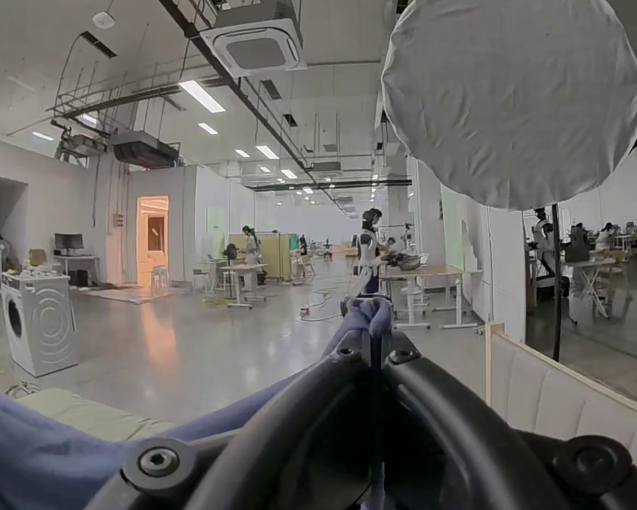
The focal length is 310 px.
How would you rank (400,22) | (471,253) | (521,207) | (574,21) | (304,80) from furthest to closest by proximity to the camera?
1. (304,80)
2. (471,253)
3. (521,207)
4. (400,22)
5. (574,21)

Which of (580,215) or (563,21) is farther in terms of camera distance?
(580,215)

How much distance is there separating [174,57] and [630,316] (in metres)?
9.132

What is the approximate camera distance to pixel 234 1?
13.252 feet

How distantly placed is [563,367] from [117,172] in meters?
8.871

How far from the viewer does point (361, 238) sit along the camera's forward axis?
4167 millimetres

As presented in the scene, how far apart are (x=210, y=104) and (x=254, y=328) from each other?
3.512 metres

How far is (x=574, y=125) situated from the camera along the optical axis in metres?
0.598

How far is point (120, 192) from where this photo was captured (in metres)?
7.006

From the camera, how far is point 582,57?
45.7 centimetres

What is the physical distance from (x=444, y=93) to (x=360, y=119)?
7581 millimetres

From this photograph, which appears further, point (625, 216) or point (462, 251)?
point (625, 216)

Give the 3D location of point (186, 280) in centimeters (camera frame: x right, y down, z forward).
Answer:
(-308.4, 67.0, 693.9)

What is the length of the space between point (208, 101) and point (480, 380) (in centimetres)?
506.7

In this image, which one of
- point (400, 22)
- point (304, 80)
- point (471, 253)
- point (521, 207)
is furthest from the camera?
point (304, 80)

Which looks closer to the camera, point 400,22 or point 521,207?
point 400,22

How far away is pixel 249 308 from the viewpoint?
551.3 centimetres

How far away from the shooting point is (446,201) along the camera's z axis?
4.206 m

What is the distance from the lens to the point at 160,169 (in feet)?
23.304

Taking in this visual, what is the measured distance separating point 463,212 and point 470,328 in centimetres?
148.0

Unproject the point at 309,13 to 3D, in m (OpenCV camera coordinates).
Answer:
(-0.351, -4.220, 4.416)

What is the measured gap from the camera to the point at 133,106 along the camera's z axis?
6486 mm

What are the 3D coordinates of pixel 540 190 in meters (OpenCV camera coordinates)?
(0.718, -0.189, 0.817)
